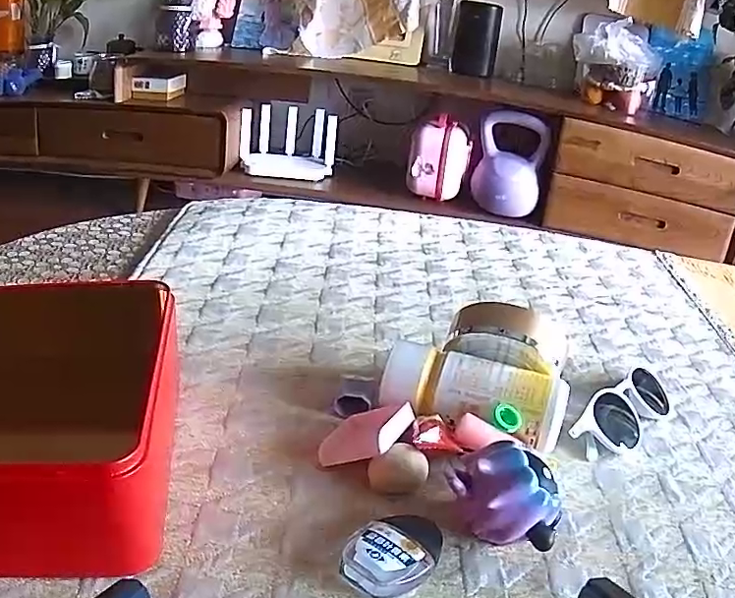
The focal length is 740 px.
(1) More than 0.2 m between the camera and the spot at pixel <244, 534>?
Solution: yes
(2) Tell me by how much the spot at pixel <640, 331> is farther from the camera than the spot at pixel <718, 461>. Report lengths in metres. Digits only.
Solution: 0.16
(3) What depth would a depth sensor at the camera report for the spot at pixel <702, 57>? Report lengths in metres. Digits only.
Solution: 1.85
